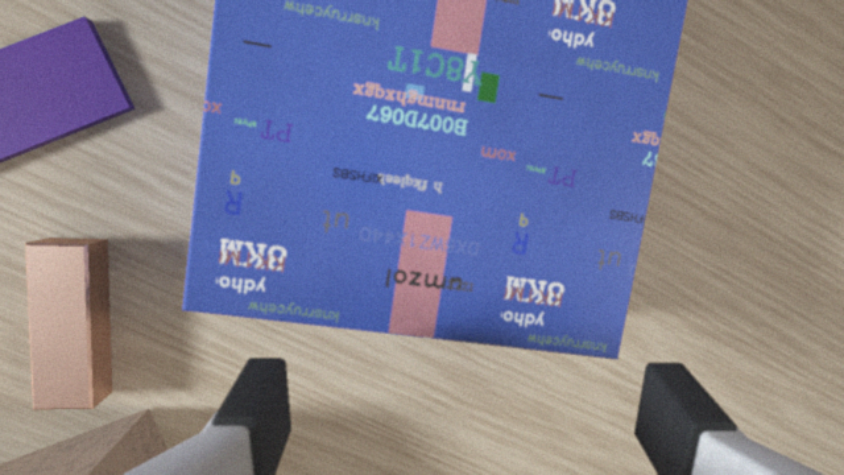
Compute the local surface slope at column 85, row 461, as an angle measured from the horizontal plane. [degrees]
90
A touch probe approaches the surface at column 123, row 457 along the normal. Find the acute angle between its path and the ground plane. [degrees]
0
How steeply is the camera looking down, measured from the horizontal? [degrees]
81
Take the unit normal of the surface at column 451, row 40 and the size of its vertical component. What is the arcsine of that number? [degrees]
90
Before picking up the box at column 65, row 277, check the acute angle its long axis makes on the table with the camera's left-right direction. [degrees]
88
